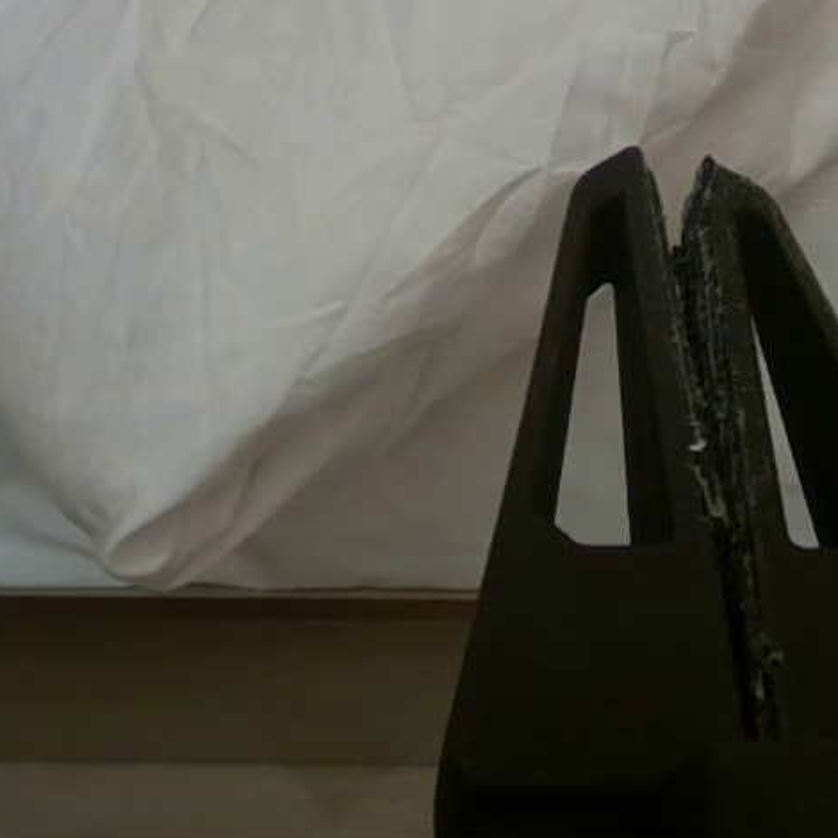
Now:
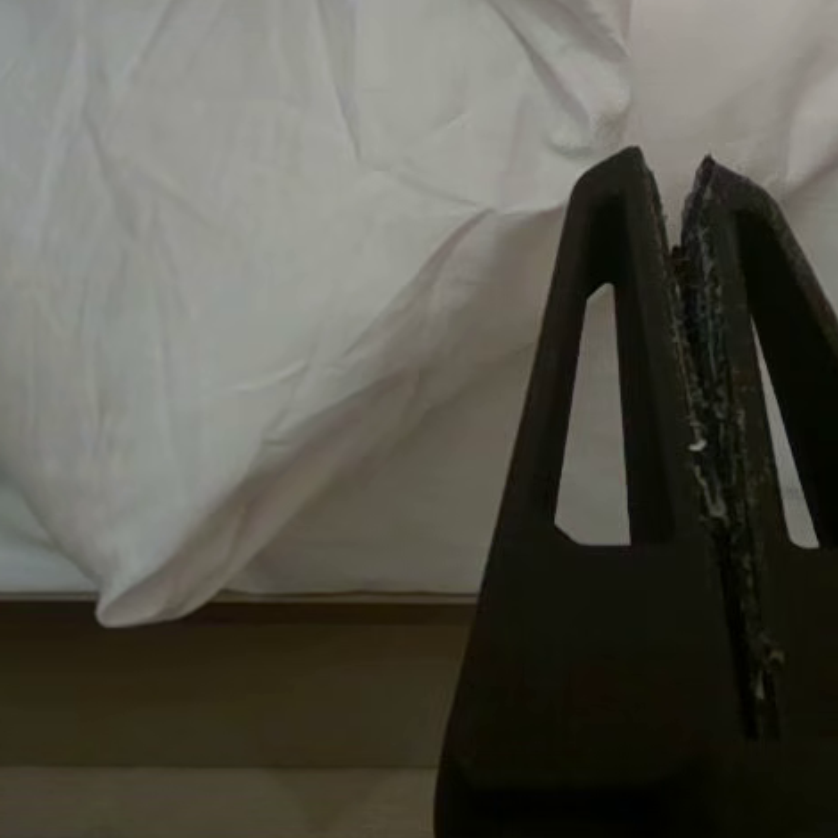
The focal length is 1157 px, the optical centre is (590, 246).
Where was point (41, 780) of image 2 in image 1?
[46, 776]
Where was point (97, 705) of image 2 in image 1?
[101, 701]
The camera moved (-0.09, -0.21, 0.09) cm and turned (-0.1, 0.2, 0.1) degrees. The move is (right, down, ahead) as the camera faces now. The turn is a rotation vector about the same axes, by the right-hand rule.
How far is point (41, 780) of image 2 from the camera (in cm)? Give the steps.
In image 1: (46, 776)
Lens distortion: small
Without the rotation = (46, 776) rotated by (0.1, -0.2, -0.1) degrees = (42, 775)
Shift in y = 775 - 780 = -5 px, too small to triangulate
Estimated depth ≈ 78.3 cm
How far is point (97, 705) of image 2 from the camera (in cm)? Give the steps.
In image 1: (101, 701)
Lens distortion: small
Without the rotation = (101, 701) rotated by (0.1, -0.2, -0.1) degrees = (97, 700)
Shift in y = 700 - 705 = -5 px, too small to triangulate
Estimated depth ≈ 74.7 cm
